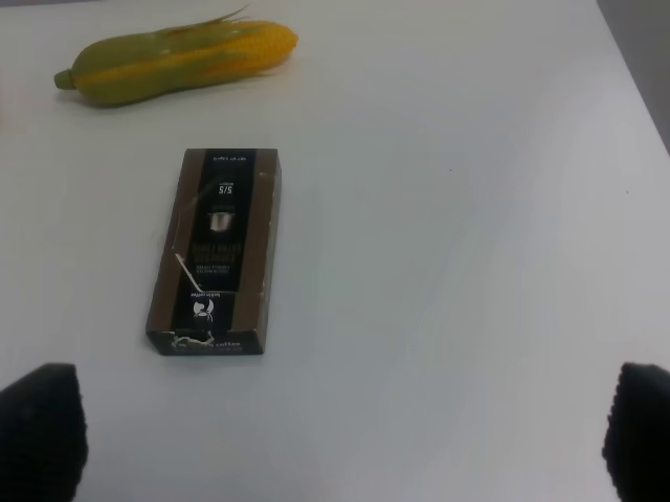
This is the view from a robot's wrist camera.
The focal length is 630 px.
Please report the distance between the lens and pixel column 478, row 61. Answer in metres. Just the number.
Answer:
0.573
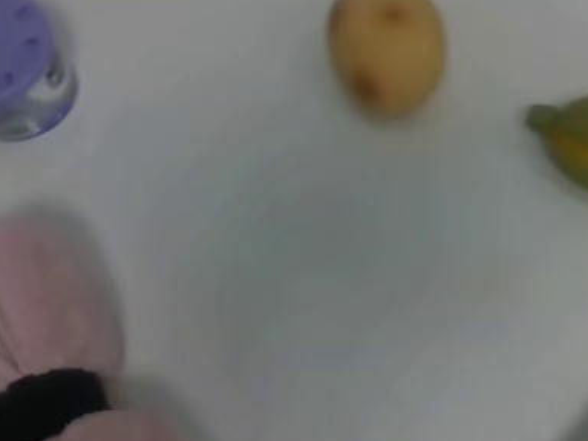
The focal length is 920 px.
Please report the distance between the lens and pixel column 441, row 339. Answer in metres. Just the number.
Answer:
0.469
